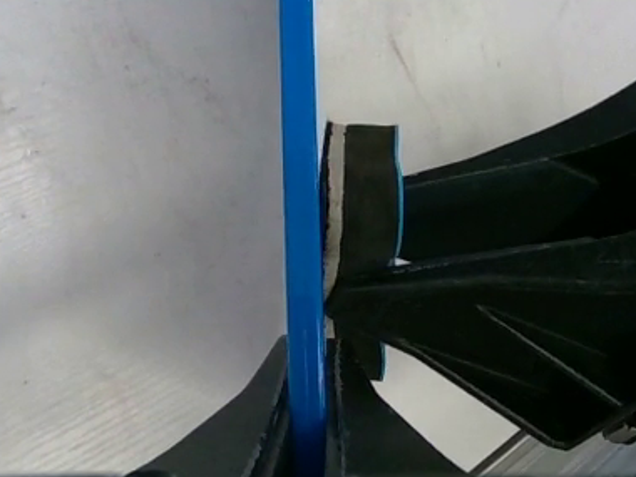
is point (161, 236) further away than 16 centimetres from cam
A. Yes
B. No
A
is point (57, 414) further away than 60 centimetres from cam
A. No
B. Yes
A
is point (20, 163) further away than 20 centimetres from cam
A. Yes
B. No
A
is point (399, 205) further away than 30 centimetres from cam
A. No
B. Yes
A
